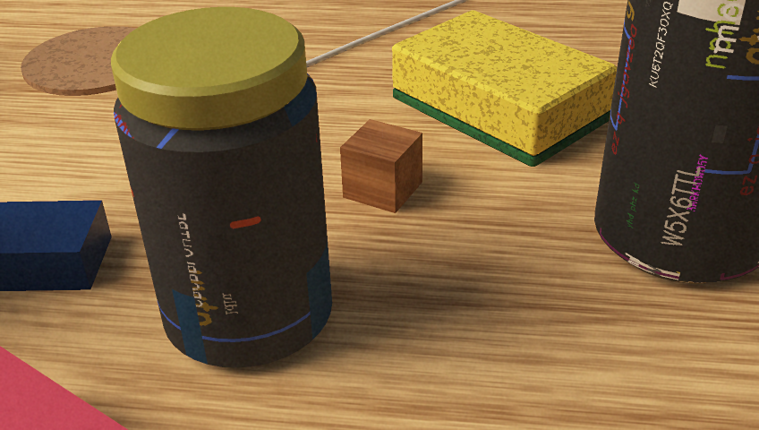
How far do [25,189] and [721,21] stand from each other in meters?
0.328

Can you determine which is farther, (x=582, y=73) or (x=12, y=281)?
(x=582, y=73)

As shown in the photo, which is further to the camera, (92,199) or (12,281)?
(92,199)

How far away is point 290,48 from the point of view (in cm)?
28.2

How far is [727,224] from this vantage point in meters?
0.343

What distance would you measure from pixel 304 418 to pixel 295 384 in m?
0.017

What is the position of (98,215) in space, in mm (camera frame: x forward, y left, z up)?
(386, 124, 0)

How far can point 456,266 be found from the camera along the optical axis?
38.2 cm

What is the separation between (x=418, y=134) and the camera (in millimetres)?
415

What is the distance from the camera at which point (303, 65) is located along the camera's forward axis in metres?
0.287

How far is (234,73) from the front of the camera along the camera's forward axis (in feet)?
0.884

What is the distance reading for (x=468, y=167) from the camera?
0.444 metres

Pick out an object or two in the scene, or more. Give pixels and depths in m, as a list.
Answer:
- sponge (504, 85): 0.442 m
- coaster (74, 62): 0.539 m

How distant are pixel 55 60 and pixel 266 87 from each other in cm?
32.2

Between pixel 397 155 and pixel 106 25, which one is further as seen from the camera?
pixel 106 25

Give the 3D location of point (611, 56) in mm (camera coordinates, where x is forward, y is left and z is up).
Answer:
(537, -142, 97)

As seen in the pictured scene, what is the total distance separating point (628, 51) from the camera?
13.18 inches

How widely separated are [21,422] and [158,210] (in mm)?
79
